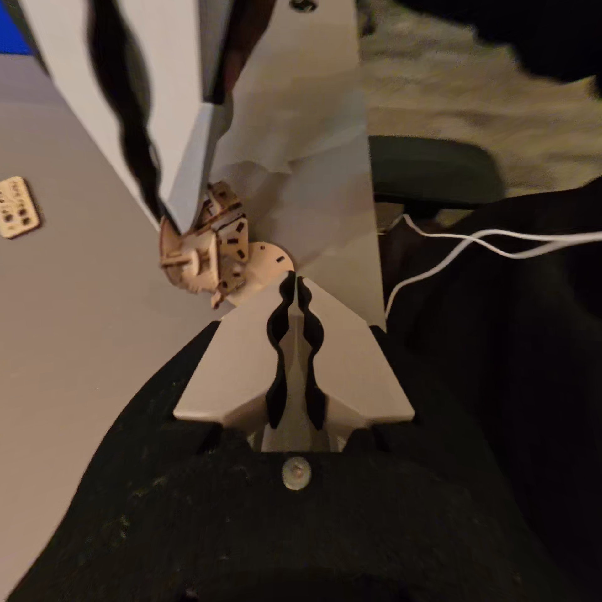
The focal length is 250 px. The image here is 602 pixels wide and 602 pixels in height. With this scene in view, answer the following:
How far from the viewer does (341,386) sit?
0.072 m

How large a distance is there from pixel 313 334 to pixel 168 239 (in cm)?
8.5

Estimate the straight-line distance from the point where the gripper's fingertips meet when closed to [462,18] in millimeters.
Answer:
224

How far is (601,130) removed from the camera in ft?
4.229

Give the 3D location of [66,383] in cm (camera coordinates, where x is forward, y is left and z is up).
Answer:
(15.4, 14.3, -5.0)

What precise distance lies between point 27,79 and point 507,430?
0.466 metres

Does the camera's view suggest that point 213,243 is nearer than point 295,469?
No

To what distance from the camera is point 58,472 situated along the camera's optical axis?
139 mm

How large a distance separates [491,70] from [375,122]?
853mm

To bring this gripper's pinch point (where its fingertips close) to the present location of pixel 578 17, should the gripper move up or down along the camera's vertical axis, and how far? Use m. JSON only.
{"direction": "up", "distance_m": 0.160}

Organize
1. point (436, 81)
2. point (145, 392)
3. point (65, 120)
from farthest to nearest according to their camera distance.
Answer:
point (436, 81) > point (65, 120) > point (145, 392)

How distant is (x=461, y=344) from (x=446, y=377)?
23 millimetres

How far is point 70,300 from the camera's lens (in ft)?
0.562

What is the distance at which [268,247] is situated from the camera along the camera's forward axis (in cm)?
18.6

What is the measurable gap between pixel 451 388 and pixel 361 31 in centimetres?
216.1

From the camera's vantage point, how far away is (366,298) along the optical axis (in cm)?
18.1

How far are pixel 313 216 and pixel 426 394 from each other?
16.5 cm

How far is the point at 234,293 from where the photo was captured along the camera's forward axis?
0.173 meters

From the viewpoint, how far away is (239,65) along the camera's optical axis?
106mm

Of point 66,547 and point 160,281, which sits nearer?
point 66,547

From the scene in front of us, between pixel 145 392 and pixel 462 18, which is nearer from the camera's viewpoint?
pixel 145 392

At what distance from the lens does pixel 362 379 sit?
74 millimetres

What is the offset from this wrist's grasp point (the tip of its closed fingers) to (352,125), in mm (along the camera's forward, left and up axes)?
(88, -49, 152)

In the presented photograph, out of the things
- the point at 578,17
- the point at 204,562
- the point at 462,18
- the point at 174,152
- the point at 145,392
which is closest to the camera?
the point at 204,562

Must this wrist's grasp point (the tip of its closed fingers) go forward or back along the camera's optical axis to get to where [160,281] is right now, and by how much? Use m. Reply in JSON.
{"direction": "forward", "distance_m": 0.026}

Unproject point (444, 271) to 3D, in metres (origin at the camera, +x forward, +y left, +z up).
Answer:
(0.192, -0.109, 0.023)

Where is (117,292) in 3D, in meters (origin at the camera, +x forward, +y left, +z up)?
(0.175, 0.127, 0.006)
